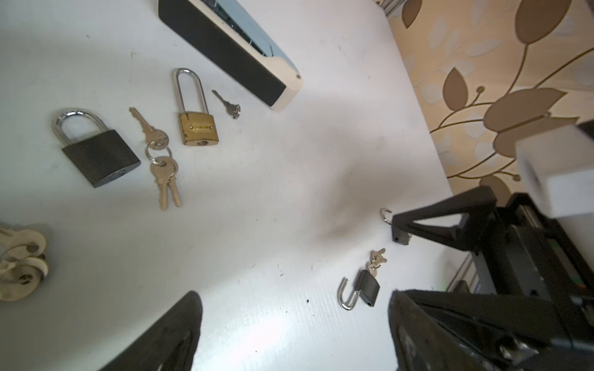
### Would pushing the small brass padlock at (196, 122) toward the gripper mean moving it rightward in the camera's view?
yes

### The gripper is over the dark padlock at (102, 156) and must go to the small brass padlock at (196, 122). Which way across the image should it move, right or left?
right

